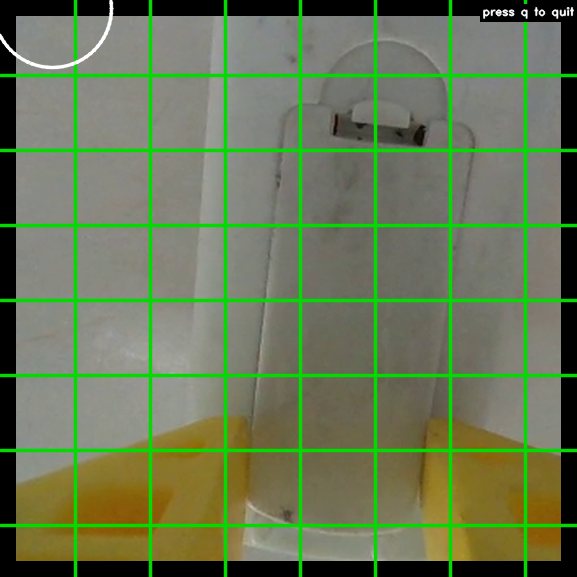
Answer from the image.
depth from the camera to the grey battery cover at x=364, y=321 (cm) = 9
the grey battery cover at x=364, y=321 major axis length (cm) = 6
